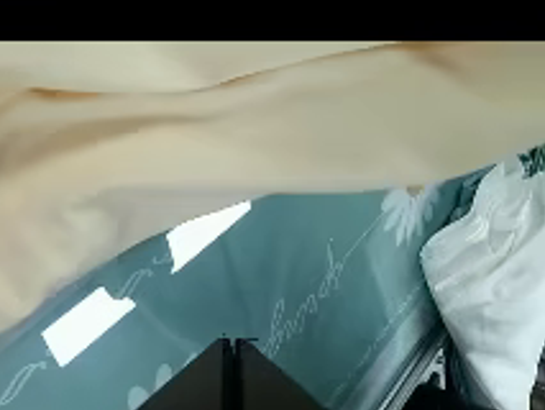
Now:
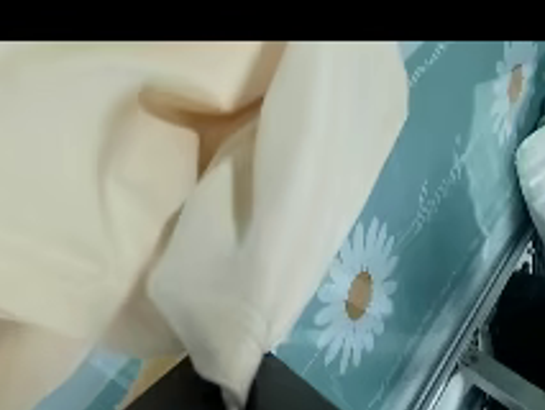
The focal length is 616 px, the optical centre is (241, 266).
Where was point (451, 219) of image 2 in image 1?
[327, 335]
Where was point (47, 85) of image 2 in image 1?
out of view
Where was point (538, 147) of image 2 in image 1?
[447, 245]
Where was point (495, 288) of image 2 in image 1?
[394, 406]
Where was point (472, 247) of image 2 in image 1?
[362, 362]
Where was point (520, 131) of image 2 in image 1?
[427, 228]
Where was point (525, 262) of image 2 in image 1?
[434, 373]
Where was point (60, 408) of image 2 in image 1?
out of view
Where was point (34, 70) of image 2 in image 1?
out of view
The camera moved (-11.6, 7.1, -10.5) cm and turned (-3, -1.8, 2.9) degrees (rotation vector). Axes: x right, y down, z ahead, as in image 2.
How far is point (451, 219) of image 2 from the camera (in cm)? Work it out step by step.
Same point in image 1: (327, 335)
Lens distortion: small
With the camera's turn undone = (327, 335) rotated by (3, 1.8, -2.9) degrees = (349, 298)
Shift in x = 349 - 451 = -102 px
Pixels from centre = 349 - 241 = 108 px
Depth = (focal length × move right - pixels from centre × move ahead) / shift = (616 × (-11.6) - 108 × (-10.5)) / (-102) = (-7145.6 - (-1134)) / (-102) = -6011.6 / (-102) = 58.9 cm
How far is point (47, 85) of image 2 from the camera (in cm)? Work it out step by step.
Same point in image 1: out of view, so can't triangulate
Depth by eye ≈ 24.6 cm
